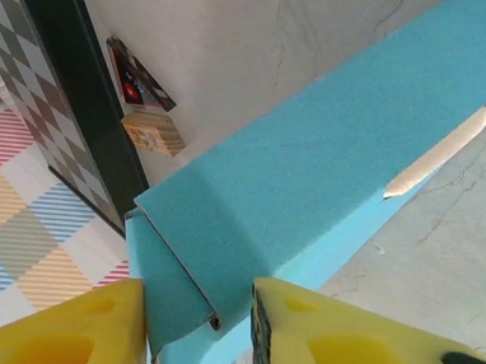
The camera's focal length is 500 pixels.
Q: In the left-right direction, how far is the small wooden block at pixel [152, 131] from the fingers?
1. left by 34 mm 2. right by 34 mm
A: 1. left by 34 mm
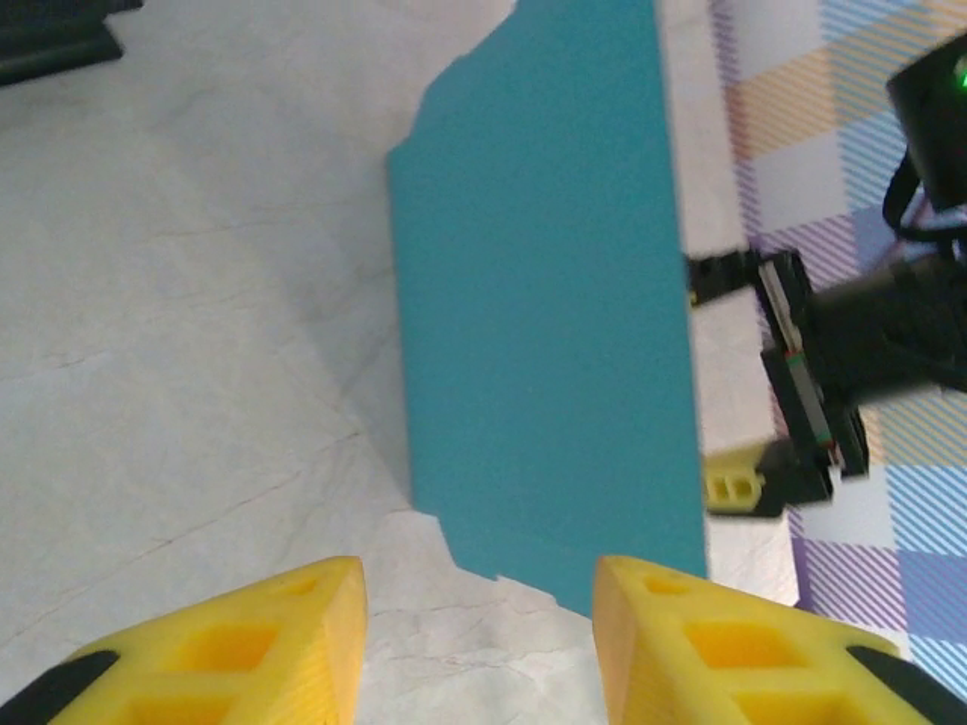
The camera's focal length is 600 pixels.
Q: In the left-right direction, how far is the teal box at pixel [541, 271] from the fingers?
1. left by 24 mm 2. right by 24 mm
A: 2. right by 24 mm
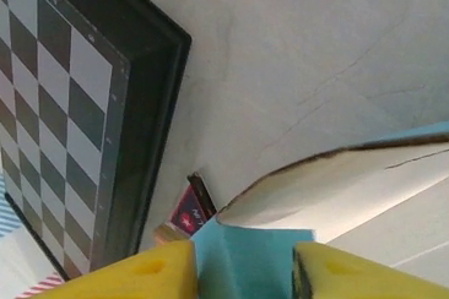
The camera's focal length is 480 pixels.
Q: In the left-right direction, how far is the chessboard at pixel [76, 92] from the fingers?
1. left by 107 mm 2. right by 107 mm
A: 1. left by 107 mm
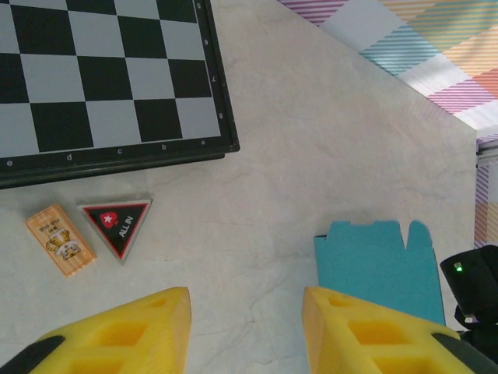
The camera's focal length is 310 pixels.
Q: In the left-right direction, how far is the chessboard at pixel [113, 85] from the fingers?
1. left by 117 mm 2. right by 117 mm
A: 1. left by 117 mm
